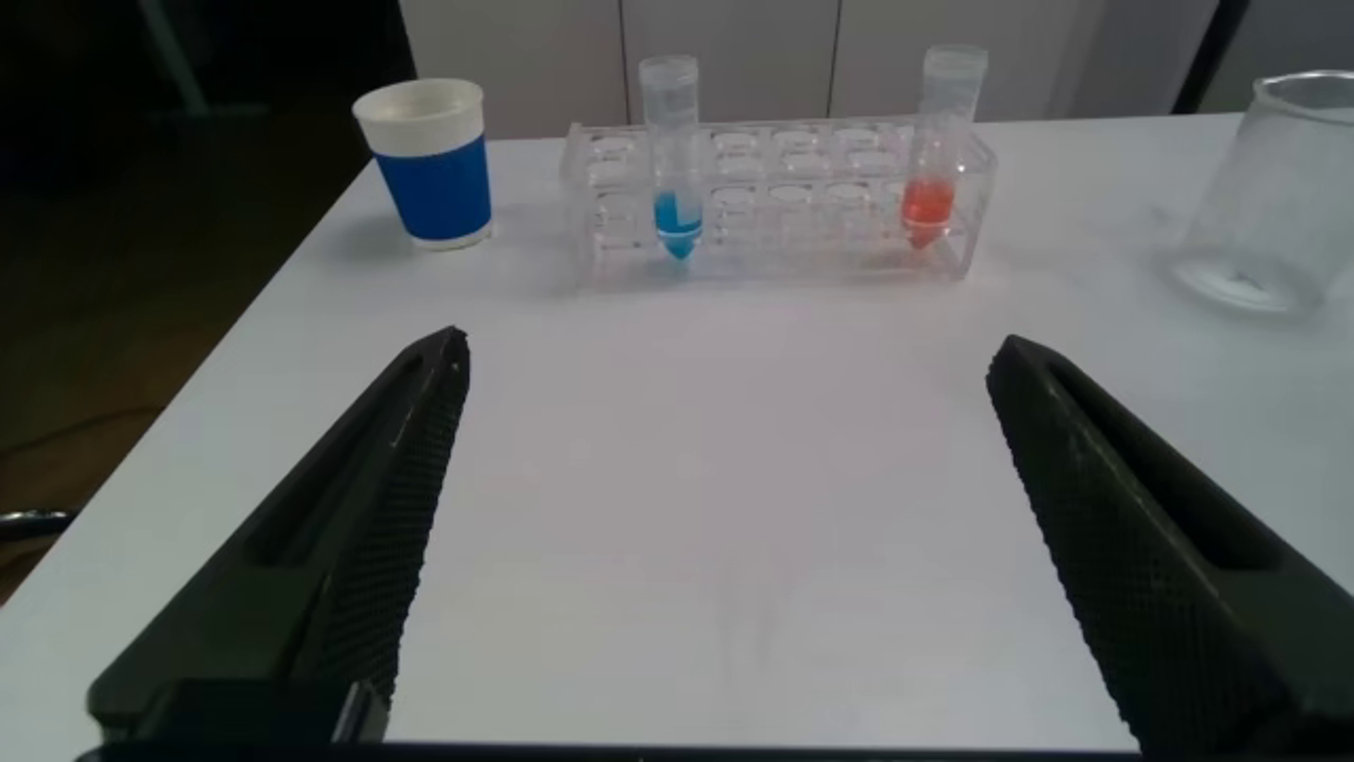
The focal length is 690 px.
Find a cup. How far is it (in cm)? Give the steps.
Pixel: (438, 212)
Endpoints: (416, 82), (429, 248)
Span in pixels = √((429 - 416)² + (248 - 82)²) = 167 px
Actual span ≈ 10.8 cm
Distance from the camera = focal length × actual span / span in pixels = 690 × 10.8 / 167 = 44.6 cm
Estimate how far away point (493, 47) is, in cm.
113.9
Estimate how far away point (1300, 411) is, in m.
0.32
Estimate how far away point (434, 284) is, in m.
0.43
